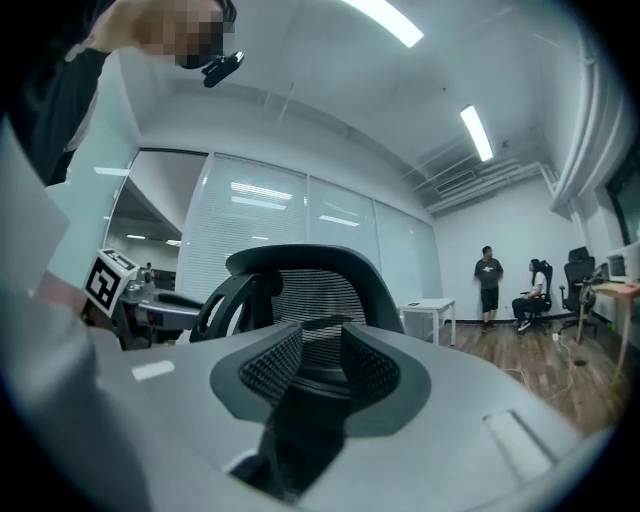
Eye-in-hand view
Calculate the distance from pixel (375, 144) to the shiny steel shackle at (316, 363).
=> No shiny steel shackle in view
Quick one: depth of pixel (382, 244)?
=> Approximately 2.05 meters
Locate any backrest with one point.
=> (299, 272)
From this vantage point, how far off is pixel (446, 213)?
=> Approximately 2.89 meters
